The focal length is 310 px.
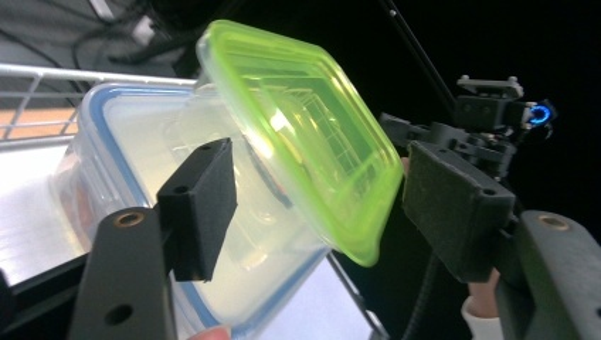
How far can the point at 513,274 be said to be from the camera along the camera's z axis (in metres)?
0.070

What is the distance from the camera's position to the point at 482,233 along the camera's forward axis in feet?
0.257

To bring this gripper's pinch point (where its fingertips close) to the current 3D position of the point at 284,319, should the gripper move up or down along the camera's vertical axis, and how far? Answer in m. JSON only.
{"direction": "down", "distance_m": 0.239}

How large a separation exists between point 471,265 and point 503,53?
1.295 metres

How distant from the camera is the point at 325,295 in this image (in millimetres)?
599

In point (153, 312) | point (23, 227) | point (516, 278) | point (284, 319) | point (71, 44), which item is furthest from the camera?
point (71, 44)

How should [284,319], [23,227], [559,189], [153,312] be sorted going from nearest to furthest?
[153,312], [23,227], [284,319], [559,189]

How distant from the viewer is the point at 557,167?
1062mm

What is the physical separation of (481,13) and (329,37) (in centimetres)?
57.0

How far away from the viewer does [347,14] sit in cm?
127.2

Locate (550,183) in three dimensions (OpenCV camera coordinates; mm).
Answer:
(883, 46, 1078)

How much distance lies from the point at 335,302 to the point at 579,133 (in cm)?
102.8

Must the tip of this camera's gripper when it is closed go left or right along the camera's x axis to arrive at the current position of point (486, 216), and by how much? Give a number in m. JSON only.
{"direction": "right", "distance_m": 0.037}

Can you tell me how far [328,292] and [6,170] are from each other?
524 millimetres

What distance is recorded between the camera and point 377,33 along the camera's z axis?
1226mm

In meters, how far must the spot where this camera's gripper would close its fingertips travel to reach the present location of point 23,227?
0.333

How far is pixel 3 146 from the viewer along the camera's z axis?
306 millimetres

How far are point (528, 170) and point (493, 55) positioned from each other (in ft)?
1.417

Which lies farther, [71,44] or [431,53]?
[71,44]

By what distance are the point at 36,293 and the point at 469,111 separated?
0.362 meters

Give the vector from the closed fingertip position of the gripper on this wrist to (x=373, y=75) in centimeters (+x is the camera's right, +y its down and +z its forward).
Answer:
(28.5, -38.5, 113.2)

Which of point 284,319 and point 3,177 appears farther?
point 284,319

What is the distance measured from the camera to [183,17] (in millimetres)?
2100

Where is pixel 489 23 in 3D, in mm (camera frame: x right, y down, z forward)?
(678, -528, 1094)

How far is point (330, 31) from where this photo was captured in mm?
1311

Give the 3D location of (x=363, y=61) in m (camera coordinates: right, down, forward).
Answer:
(0.257, -0.446, 1.258)

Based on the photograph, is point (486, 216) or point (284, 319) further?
point (284, 319)
